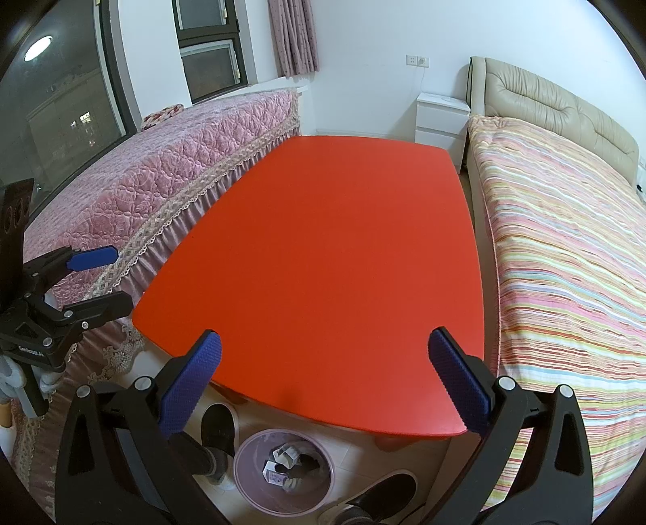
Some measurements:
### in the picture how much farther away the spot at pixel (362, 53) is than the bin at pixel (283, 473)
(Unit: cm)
93.9

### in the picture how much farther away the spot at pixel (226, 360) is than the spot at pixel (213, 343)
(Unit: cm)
17.4

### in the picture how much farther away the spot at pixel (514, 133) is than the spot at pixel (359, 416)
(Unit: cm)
65.1

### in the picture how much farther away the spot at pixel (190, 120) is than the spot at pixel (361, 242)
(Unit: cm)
17.0

